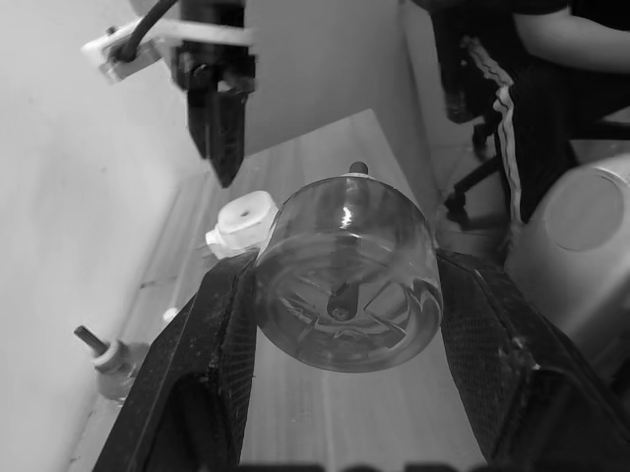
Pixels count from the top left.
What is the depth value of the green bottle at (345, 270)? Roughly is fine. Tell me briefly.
Its depth is about 82 millimeters.
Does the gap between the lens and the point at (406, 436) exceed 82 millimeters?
Yes
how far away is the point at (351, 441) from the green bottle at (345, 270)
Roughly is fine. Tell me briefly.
Straight line: 161 millimeters.
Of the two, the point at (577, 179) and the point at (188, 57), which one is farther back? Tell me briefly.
Farther: the point at (577, 179)
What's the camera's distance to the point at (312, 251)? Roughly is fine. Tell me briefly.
Close to 80 millimeters.
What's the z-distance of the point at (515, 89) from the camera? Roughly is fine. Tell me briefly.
Roughly 741 millimeters.
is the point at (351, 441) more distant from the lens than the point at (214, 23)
No
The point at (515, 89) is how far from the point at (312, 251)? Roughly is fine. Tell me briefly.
Estimated: 818 millimeters.
